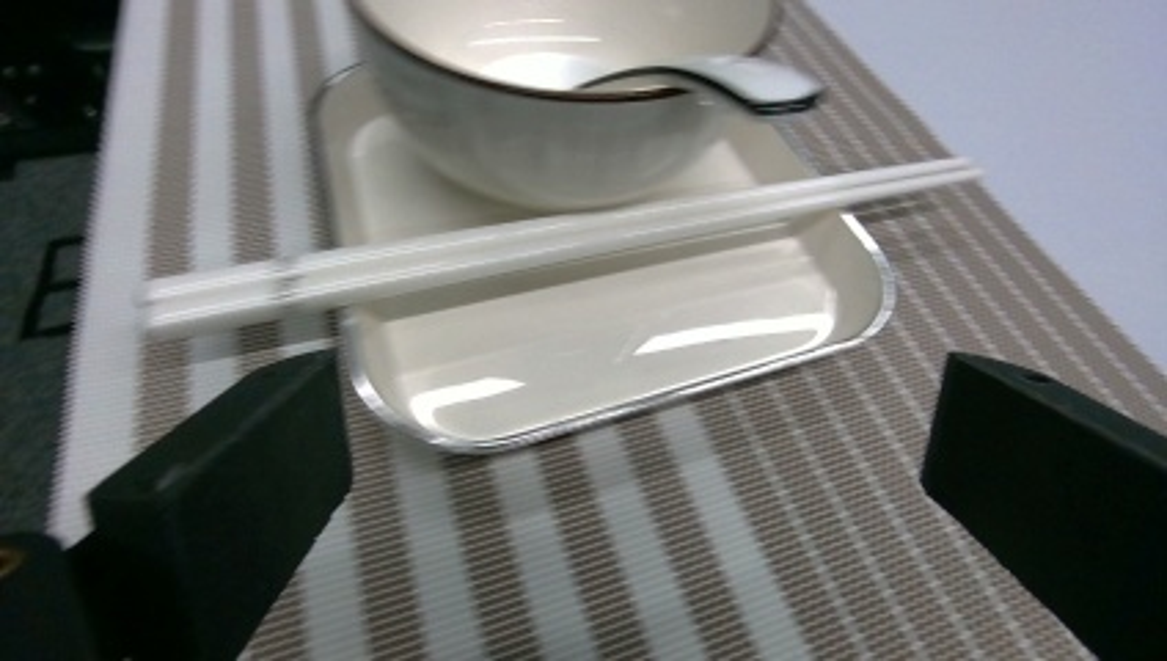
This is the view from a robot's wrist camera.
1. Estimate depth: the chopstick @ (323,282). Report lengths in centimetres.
Approx. 14.4 centimetres
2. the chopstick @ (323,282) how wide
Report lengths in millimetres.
Approx. 13 millimetres
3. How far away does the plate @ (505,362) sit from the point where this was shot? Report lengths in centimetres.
Approx. 16.3 centimetres
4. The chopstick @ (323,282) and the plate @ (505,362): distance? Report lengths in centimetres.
Approx. 5.0 centimetres
